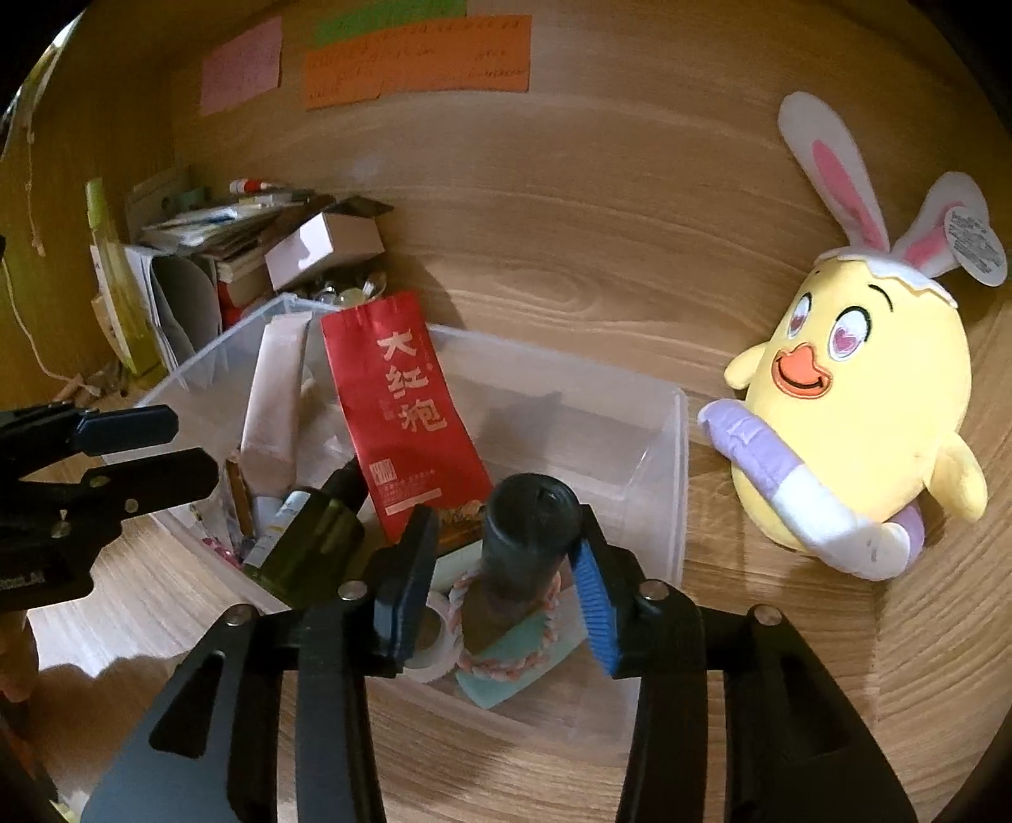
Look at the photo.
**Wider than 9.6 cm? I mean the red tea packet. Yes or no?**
No

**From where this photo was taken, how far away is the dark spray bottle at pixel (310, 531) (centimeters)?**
Roughly 14.6 cm

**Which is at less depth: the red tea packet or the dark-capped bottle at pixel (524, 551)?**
The dark-capped bottle

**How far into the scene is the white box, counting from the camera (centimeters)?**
Roughly 24.9 cm

